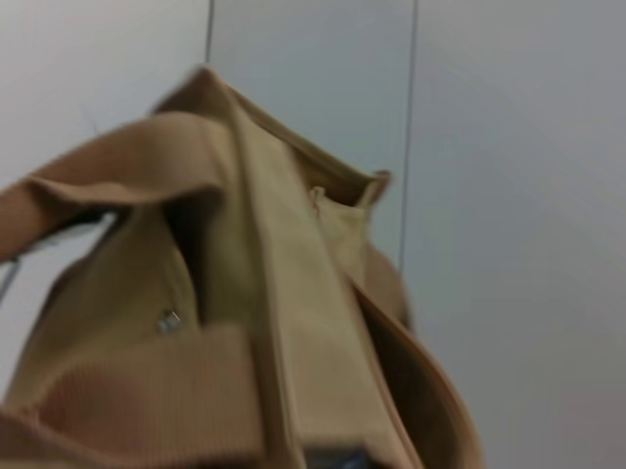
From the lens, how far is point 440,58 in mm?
623

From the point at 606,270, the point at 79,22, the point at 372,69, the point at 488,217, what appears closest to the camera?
the point at 606,270

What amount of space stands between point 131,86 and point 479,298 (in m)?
0.568

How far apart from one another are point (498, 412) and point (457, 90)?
0.316 metres

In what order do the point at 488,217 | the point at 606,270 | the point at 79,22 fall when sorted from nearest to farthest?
the point at 606,270 → the point at 488,217 → the point at 79,22

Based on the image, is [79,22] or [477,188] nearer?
[477,188]

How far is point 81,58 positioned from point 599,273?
2.215ft

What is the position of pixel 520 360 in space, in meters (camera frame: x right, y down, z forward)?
(0.178, 0.110, 0.529)

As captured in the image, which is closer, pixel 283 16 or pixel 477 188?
pixel 477 188

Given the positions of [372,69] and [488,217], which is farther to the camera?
[372,69]

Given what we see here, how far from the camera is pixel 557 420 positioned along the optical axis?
0.504m

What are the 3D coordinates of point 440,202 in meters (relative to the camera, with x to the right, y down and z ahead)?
(0.123, -0.034, 0.600)

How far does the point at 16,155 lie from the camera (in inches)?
28.68

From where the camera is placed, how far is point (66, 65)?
0.775 metres

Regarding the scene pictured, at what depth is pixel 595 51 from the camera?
0.517m

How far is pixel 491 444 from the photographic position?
0.540 metres

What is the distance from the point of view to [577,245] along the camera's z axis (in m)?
0.506

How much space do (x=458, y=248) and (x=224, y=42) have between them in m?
0.515

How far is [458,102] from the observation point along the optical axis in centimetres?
60.2

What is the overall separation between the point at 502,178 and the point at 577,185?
0.226 ft

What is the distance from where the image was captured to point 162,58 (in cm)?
87.7

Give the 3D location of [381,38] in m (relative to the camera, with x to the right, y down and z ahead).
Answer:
(0.071, -0.226, 0.681)

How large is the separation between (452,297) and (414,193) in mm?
118
